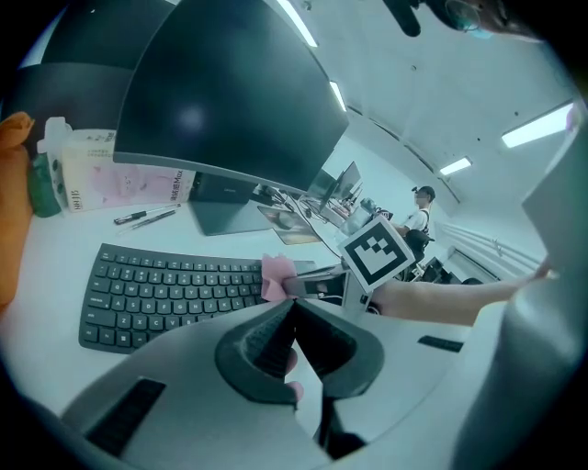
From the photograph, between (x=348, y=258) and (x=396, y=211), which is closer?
(x=348, y=258)

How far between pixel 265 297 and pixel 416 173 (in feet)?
18.00

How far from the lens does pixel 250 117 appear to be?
20.8cm

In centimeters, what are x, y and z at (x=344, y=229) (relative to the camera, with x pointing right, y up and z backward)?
(25.4, 1.6, -65.9)

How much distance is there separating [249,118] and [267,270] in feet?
0.91

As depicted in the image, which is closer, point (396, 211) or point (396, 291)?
point (396, 291)

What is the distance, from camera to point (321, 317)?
0.08m

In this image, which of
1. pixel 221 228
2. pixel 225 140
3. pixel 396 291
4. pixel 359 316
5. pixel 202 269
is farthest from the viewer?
pixel 221 228

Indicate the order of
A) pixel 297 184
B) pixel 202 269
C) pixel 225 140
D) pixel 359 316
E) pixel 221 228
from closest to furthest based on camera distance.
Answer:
pixel 359 316, pixel 202 269, pixel 225 140, pixel 221 228, pixel 297 184

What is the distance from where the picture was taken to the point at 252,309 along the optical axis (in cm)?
8.7

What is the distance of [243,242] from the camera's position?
0.31m

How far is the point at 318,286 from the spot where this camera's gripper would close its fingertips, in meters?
0.08

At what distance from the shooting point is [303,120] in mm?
287

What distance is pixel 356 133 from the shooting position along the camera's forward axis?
3.83 meters

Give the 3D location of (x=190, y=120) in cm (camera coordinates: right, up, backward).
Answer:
(-15.4, 17.1, -14.6)

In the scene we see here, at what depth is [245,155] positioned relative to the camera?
26.0 centimetres

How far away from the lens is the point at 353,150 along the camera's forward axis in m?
3.97

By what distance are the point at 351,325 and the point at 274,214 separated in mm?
477

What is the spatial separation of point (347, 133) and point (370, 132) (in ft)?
2.55

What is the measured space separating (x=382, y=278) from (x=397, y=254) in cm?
3.0

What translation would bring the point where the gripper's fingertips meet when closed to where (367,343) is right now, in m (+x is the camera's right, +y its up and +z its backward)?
(0.026, 0.003, 0.061)

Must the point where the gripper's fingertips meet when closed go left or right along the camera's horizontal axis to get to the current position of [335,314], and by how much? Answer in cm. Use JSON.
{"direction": "right", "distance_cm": 1.9}

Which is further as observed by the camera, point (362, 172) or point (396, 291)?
point (362, 172)

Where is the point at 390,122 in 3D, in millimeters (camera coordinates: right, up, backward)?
(2989, 3378, -3012)

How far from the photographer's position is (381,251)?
0.13m

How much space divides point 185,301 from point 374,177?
5.00 metres

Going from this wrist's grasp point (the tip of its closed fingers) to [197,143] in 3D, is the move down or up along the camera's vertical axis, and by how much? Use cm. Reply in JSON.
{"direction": "up", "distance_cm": 20.1}
